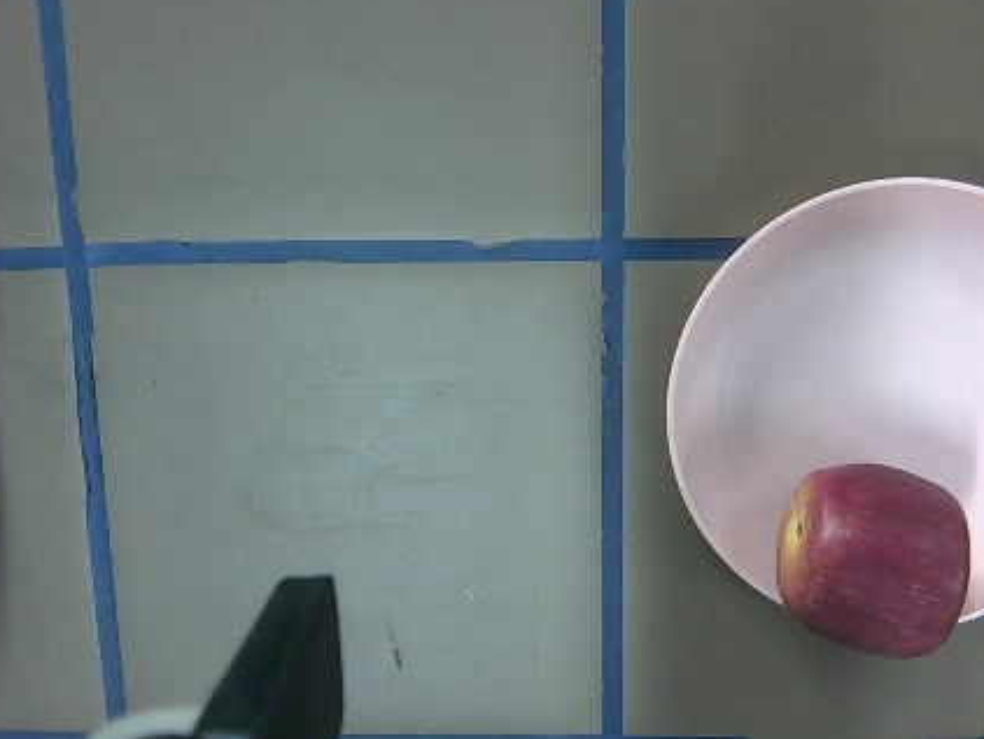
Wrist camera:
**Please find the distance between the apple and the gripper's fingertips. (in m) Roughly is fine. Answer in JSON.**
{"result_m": 0.28}

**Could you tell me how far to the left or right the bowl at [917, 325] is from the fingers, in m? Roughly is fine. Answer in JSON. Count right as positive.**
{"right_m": 0.13}

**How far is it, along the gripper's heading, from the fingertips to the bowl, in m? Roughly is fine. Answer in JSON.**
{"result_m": 0.32}

